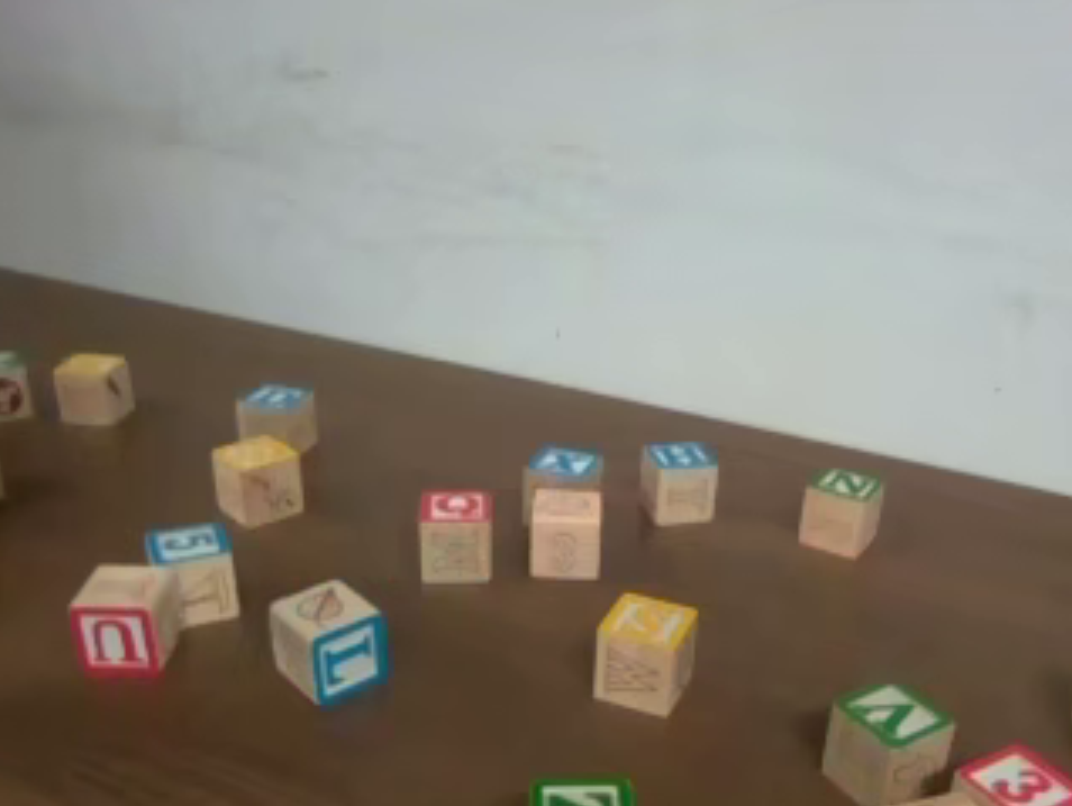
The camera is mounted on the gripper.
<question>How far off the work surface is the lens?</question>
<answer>The camera is at 25.4 cm.</answer>
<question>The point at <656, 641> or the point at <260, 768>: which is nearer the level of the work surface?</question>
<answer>The point at <260, 768> is lower.</answer>
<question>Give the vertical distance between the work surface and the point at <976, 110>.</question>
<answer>Its height is 19.1 cm.</answer>
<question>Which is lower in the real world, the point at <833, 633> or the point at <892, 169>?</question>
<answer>It's the point at <833, 633>.</answer>
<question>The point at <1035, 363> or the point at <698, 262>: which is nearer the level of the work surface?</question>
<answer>The point at <1035, 363> is lower.</answer>
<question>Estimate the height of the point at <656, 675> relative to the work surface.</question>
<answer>It's 1.7 cm up.</answer>
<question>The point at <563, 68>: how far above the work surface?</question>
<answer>It's 19.0 cm up.</answer>
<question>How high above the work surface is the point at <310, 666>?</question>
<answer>Its height is 1.7 cm.</answer>
